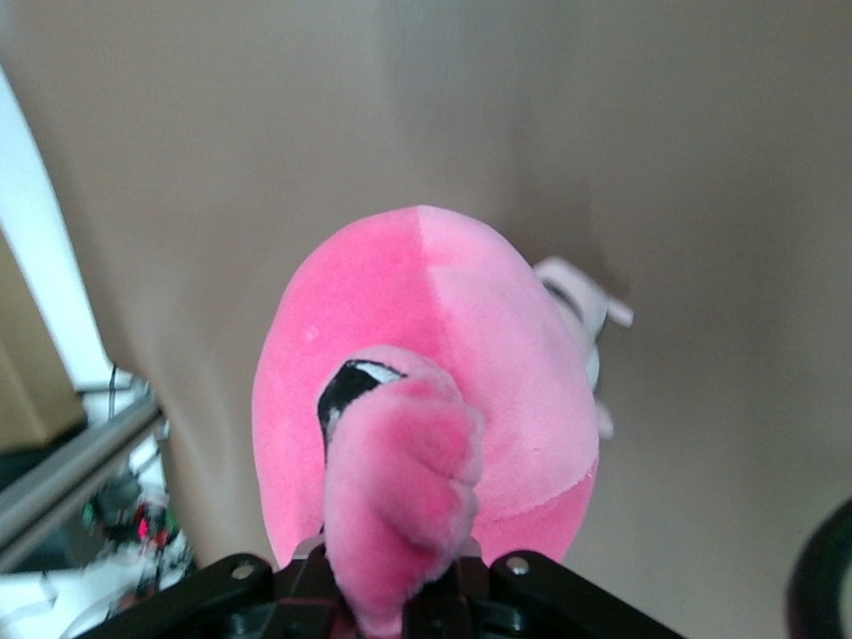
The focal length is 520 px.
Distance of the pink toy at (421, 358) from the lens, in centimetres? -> 16.3 cm or so.
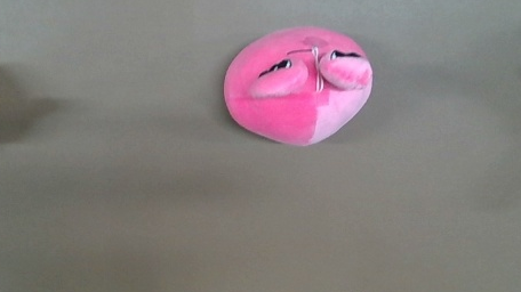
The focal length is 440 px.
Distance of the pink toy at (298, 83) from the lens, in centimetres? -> 46.3 cm or so.
